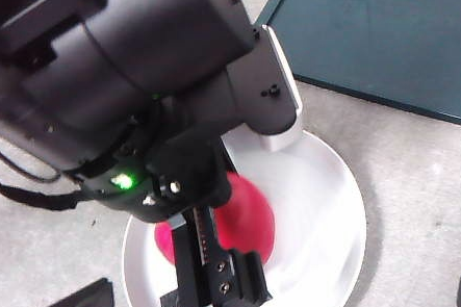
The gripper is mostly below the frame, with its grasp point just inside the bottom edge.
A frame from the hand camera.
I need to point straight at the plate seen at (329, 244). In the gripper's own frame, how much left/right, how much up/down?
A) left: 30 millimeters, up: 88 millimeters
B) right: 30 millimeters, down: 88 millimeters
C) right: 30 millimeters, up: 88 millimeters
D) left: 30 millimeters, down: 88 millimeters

B

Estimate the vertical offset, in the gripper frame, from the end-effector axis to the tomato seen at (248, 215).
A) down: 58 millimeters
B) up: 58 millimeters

A

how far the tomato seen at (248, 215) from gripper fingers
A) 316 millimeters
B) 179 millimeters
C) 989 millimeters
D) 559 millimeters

B

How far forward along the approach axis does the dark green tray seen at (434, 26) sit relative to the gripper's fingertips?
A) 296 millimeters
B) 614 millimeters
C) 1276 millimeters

A

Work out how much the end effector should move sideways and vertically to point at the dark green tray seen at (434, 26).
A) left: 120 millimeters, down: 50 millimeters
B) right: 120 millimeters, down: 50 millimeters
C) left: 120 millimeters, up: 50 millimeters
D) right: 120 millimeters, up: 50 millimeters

D

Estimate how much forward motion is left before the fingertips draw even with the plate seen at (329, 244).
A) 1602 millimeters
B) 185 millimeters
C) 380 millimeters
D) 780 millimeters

B

